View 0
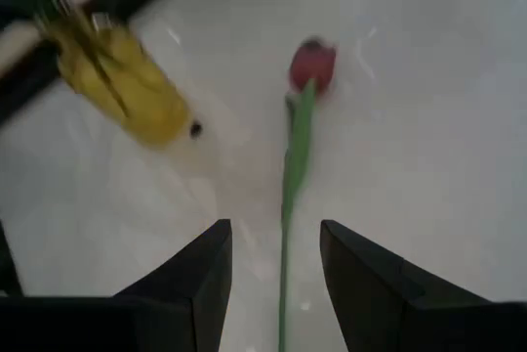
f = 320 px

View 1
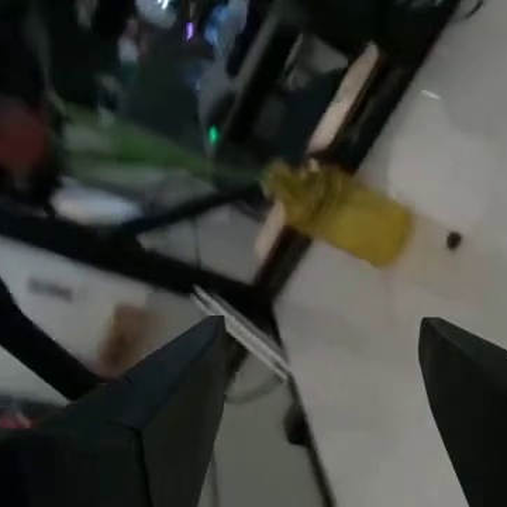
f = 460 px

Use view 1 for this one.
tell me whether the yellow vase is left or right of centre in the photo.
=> right
